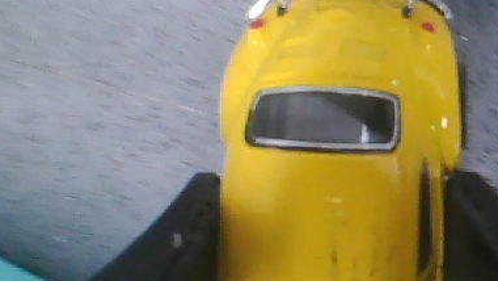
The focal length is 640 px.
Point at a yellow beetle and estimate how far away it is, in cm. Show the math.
Location: (341, 116)
Opposite edges: (222, 192), (444, 195)
Apparent span = sqrt((444 - 222)^2 + (195 - 192)^2) = 222 px
True span ≈ 3.7 cm
Distance from the camera = focal length * true span / apparent span = 640 * 3.7 / 222 = 10.7 cm
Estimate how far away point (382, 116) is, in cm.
10.5
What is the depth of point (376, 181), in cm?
10.2
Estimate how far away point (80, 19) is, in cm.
26.7
